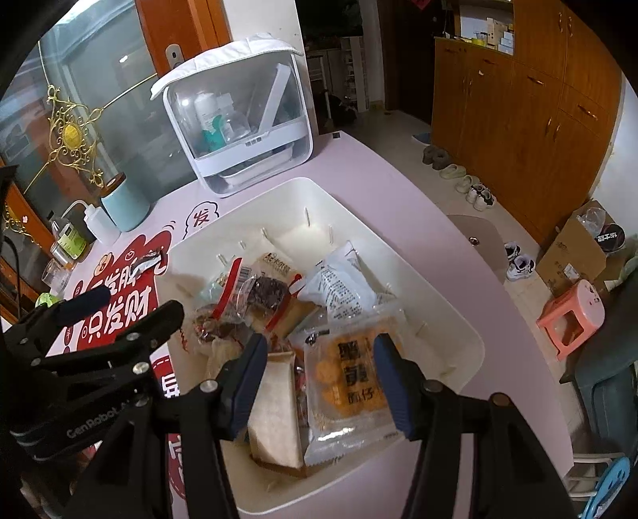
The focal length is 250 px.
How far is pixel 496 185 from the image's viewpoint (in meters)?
1.300

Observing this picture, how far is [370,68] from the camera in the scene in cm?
209.0

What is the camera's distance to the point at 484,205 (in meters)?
1.296

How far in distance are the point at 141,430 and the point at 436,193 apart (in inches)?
69.51

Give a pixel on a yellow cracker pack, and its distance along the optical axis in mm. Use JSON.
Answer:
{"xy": [351, 383], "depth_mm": 168}

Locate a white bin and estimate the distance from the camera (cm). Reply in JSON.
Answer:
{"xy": [447, 315], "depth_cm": 19.3}

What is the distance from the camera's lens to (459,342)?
191mm

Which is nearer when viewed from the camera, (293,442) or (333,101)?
(293,442)

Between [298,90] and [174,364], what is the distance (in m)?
0.477

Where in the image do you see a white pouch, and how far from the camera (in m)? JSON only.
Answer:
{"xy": [343, 288], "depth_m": 0.239}

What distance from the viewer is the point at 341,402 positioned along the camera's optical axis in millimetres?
162

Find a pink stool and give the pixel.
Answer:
(570, 315)

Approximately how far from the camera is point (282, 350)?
21.0 cm

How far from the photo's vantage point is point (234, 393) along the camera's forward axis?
73 millimetres

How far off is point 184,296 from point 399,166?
1.826m

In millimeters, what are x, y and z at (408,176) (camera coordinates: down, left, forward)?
(-722, -650, 1611)

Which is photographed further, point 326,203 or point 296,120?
point 296,120

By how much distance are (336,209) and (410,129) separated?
98.67 inches

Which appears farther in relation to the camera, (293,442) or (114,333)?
(114,333)

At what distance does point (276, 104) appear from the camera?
1.216 feet

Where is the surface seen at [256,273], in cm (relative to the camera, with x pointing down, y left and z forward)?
(-0.2, 7.7, 29.2)
